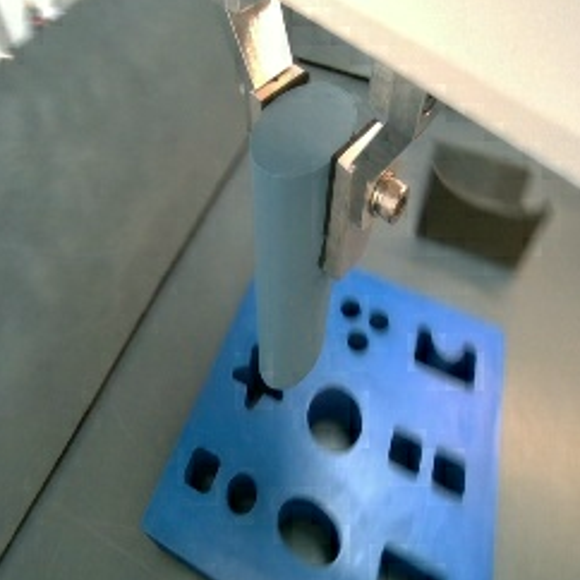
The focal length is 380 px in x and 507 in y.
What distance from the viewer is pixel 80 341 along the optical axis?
13.63 inches

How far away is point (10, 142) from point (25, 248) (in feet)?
0.230

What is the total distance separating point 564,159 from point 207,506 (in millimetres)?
262

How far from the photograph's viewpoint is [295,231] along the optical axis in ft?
0.402

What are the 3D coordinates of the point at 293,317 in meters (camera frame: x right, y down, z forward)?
(0.001, 0.008, 0.151)

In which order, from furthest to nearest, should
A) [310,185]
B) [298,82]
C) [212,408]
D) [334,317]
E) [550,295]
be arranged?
[550,295]
[334,317]
[212,408]
[298,82]
[310,185]

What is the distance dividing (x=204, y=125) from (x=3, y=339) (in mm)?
294

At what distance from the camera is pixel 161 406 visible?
1.154 feet

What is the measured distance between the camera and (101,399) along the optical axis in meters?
0.354

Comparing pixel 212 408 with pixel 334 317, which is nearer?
pixel 212 408

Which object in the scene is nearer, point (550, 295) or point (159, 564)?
point (159, 564)

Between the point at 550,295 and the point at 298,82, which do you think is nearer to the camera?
the point at 298,82

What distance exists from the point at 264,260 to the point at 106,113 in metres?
0.339

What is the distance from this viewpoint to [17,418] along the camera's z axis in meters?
0.302

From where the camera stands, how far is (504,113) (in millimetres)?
65

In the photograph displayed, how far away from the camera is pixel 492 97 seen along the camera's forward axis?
2.59 inches

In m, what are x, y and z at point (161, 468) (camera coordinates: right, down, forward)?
(-0.112, 0.117, 0.324)

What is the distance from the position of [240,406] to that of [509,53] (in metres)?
0.267

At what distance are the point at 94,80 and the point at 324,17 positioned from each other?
385mm

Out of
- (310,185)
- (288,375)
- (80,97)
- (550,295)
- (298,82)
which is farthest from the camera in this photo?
(550,295)

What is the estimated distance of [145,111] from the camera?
42.3 centimetres

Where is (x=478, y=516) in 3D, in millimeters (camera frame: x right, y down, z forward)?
(132, 120, 262)

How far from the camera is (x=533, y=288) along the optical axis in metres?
0.421
